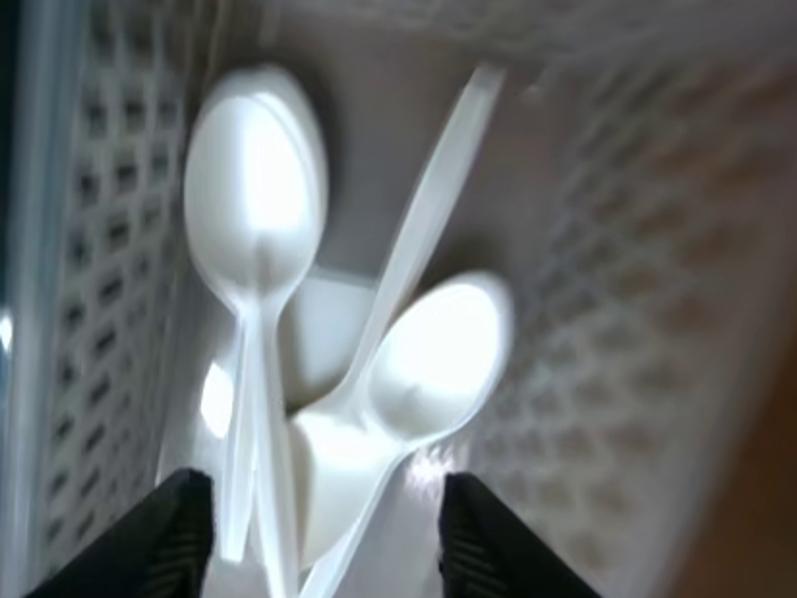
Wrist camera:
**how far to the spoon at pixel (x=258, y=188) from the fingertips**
Roughly 10.5 cm.

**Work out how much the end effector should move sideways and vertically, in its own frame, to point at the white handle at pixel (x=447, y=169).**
Right by 3.7 cm, then up by 2.5 cm.

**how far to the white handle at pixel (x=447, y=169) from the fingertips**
Roughly 12.6 cm.

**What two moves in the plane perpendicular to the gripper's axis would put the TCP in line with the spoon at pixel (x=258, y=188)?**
Left by 1.9 cm, then up by 2.3 cm.

